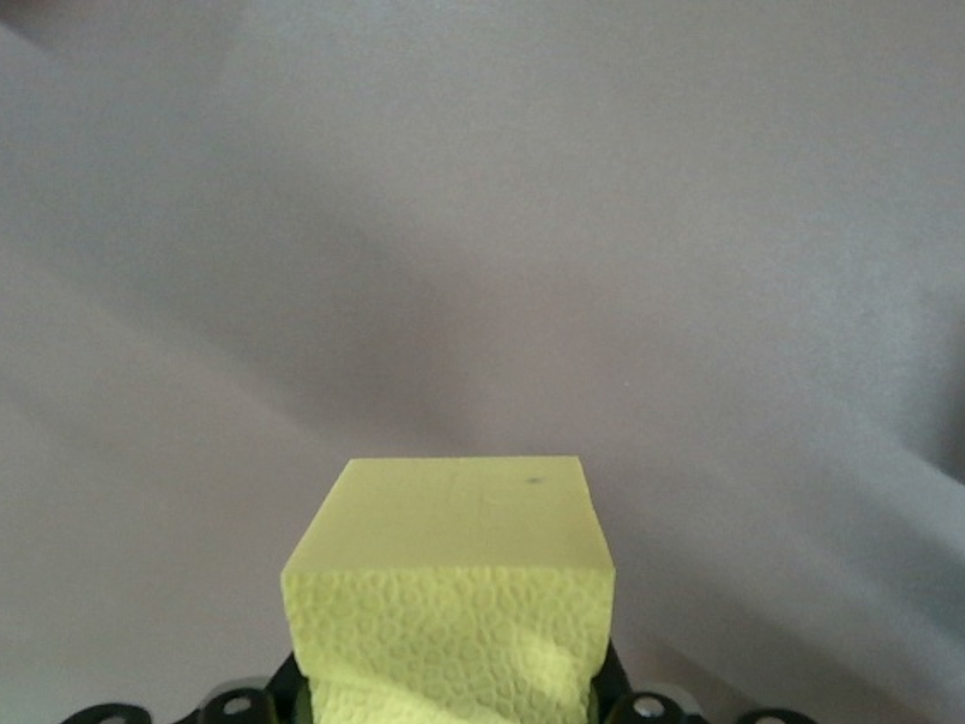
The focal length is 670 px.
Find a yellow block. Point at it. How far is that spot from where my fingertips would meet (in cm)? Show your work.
Where the fingertips would meet: pixel (459, 668), depth ≈ 16.4 cm
Yellow block: pixel (449, 582), depth ≈ 12.0 cm
Forward = object depth - fingertip depth = 12.0 - 16.4 = -4.4 cm
Right of the fingertips ≈ 0.1 cm
Down from the fingertips ≈ -3.2 cm
Straight-line distance = √(forward² + right² + down²) = √((-4.4)² + 0.1² + (-3.2)²) = 5.4 cm
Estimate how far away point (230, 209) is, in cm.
25.8
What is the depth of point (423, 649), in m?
0.12
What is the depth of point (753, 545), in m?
0.28
